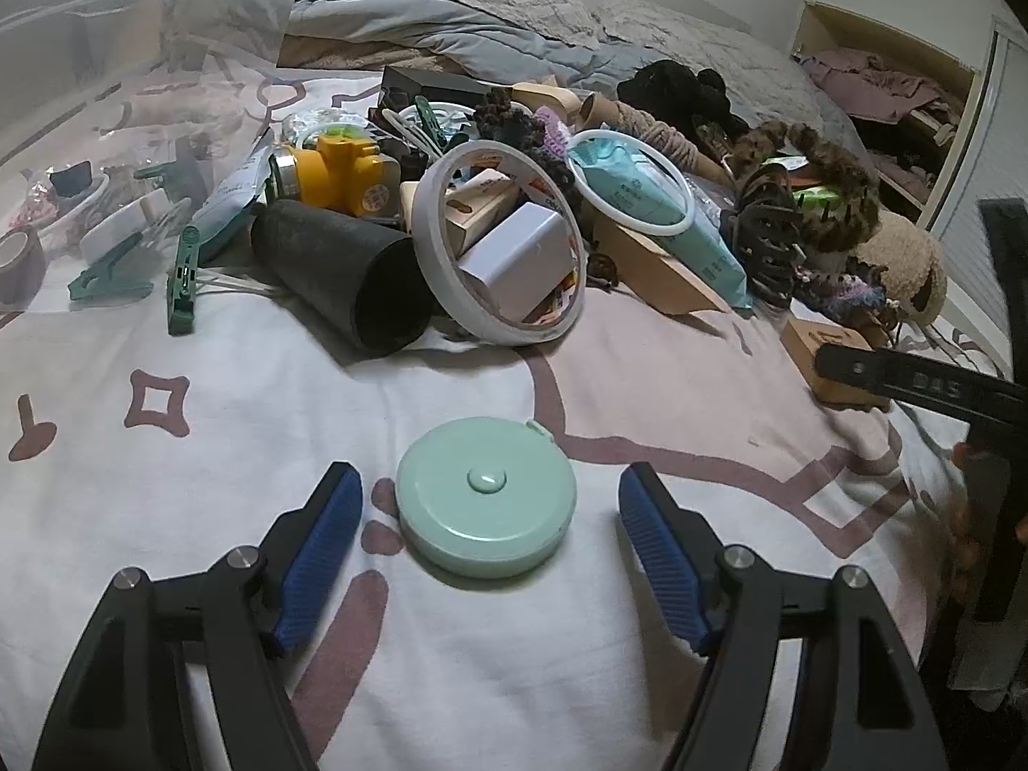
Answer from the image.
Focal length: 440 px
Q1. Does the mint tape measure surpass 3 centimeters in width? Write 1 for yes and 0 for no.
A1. 1

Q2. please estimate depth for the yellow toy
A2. 22.1 centimeters.

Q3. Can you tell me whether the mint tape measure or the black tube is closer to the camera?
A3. The mint tape measure.

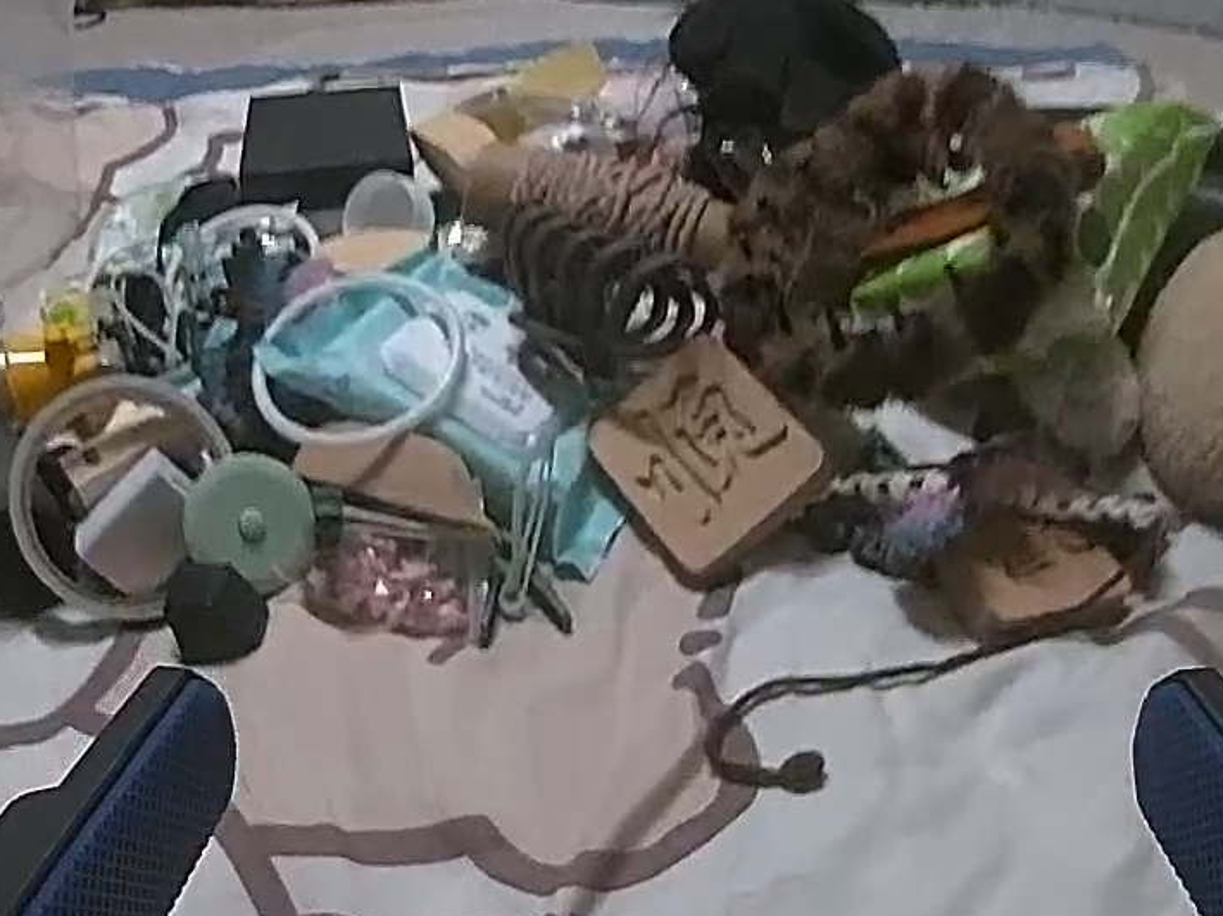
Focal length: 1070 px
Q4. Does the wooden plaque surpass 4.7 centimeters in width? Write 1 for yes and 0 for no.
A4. 1

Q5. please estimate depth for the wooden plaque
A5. 37.1 centimeters.

